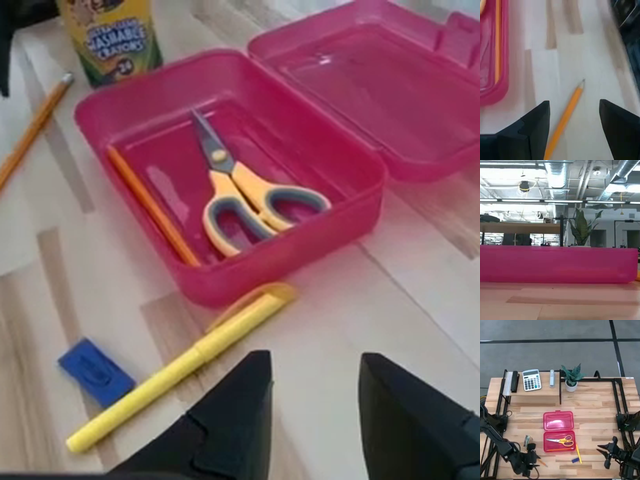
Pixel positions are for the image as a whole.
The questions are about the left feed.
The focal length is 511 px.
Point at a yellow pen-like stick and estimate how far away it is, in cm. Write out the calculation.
Location: (178, 369)
Opposite edges: (68, 450), (287, 284)
Apparent size = √((287 - 68)² + (450 - 284)²) = 275 px
True size ≈ 13.7 cm
Distance from the camera = focal length · true size / apparent size = 511 · 13.7 / 275 = 25.5 cm
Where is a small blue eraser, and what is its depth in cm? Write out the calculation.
Location: (95, 372)
Opposite edges: (80, 388), (110, 358)
Apparent size = √((110 - 80)² + (388 - 358)²) = 42 px
True size ≈ 2.1 cm
Distance from the camera = focal length · true size / apparent size = 511 · 2.1 / 42 = 25.6 cm
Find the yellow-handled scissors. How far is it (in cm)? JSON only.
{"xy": [243, 185], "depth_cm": 33.3}
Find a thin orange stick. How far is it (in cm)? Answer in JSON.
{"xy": [151, 208], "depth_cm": 33.7}
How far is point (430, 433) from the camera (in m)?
0.067
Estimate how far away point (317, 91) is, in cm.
42.2
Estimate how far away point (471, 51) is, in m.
0.403
